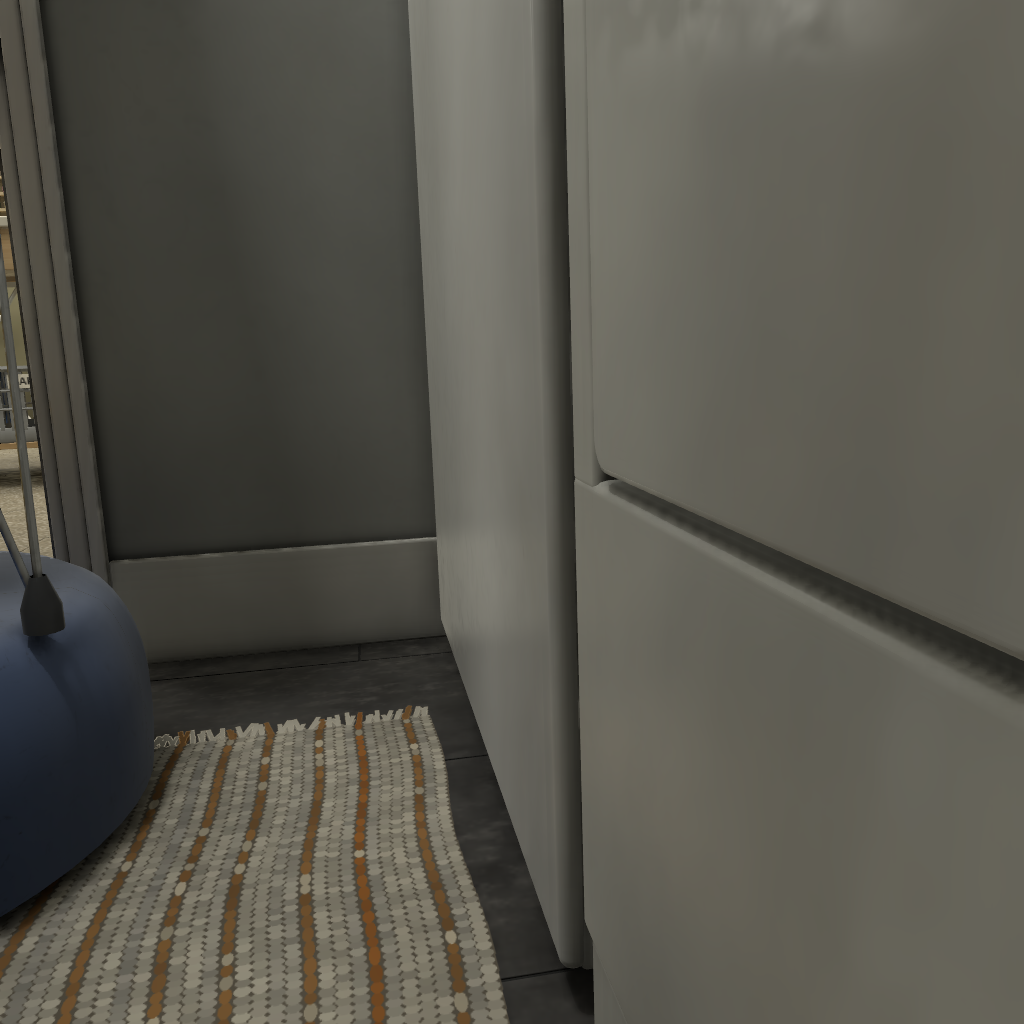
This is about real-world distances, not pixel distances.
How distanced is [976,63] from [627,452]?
188 mm

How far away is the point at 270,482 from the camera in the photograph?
1.125m

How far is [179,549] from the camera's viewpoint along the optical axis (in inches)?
44.03

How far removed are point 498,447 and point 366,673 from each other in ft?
1.837

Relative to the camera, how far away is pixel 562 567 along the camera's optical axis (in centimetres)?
45.4

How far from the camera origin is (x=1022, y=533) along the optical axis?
0.417 feet

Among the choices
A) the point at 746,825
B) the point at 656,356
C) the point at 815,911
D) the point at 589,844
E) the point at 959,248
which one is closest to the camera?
the point at 959,248

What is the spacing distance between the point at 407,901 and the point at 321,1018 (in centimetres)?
11.3

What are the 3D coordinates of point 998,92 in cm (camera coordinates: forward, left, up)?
(12.6, -7.1, 6.1)

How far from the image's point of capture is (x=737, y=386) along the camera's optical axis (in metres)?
0.218

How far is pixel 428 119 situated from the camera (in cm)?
88.4

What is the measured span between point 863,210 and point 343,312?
1005 mm

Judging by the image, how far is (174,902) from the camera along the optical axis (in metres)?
0.615

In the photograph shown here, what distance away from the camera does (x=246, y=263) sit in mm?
1074

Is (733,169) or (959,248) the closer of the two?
(959,248)

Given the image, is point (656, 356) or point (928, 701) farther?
point (656, 356)

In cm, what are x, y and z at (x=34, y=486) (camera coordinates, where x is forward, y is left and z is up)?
(289.6, 160.3, 8.6)

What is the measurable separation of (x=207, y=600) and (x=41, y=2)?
72.5 cm

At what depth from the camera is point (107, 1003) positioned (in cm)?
52.0

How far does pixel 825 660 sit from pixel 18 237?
110.9 cm

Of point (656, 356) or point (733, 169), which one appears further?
point (656, 356)

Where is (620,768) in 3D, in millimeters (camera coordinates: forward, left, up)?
(354, -45, -105)

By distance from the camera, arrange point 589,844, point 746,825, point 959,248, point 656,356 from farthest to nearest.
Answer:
1. point 589,844
2. point 656,356
3. point 746,825
4. point 959,248
